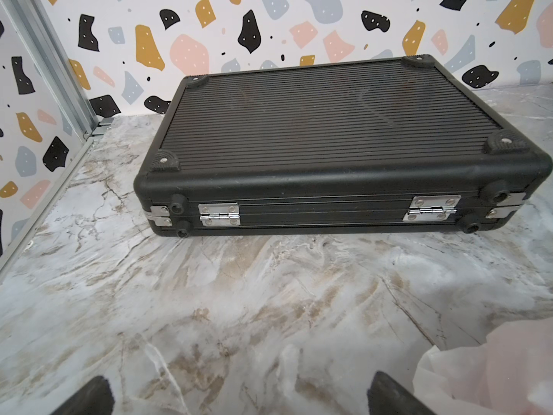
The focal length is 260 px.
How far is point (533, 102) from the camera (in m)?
0.323
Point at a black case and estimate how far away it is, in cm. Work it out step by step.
Position in the image: (365, 146)
Edge pixels: (149, 148), (531, 142)
Size in pixels = √((531 - 149)² + (148 - 142)²) = 382 px
Real size ≈ 28.1 cm
Depth = focal length · real size / size in pixels = 260 · 28.1 / 382 = 19.1 cm
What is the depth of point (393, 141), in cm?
19.5
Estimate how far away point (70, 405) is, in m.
0.078
